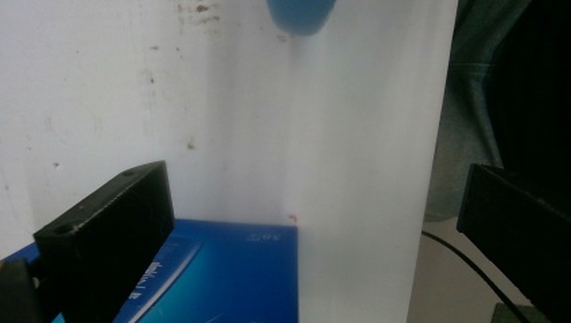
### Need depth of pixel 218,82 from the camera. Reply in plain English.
Estimated at 29.3 centimetres.

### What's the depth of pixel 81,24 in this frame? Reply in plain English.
That's 28.4 centimetres.

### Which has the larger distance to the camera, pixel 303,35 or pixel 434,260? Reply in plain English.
The farther one is pixel 434,260.

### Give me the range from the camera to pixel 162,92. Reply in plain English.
About 29.8 centimetres.

